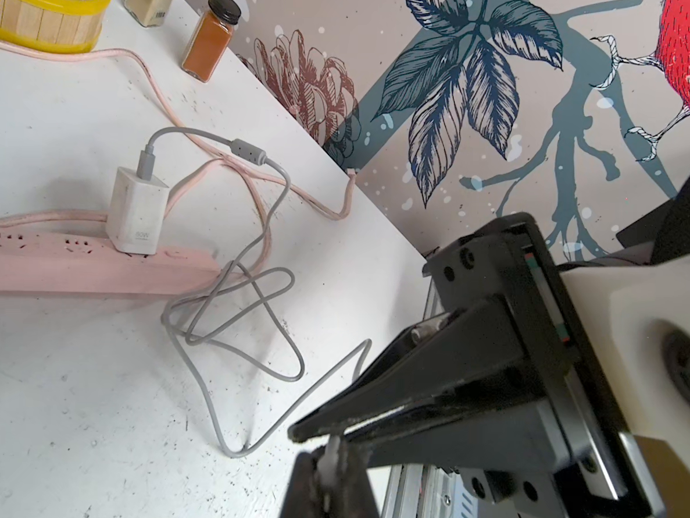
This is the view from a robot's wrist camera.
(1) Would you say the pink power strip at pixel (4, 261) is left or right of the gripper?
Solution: Left
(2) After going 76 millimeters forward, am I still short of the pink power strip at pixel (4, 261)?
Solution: Yes
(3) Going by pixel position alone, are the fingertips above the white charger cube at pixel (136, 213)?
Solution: No
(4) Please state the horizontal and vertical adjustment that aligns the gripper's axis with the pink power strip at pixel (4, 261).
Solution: 8.2 inches left; 1.5 inches down
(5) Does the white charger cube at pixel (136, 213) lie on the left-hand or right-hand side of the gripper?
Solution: Left
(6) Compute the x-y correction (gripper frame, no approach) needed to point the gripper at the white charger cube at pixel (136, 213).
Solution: 5.7 inches left; 1.3 inches down
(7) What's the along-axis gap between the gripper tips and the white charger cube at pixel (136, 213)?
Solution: 9.0 inches
